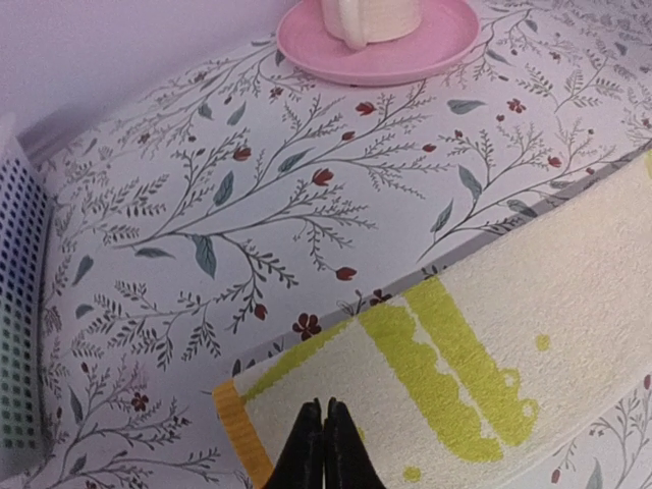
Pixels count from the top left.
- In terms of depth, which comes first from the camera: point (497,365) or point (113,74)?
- point (497,365)
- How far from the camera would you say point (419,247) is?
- 20.6 cm
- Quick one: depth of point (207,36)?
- 34.1 cm
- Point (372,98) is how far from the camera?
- 27.0 cm
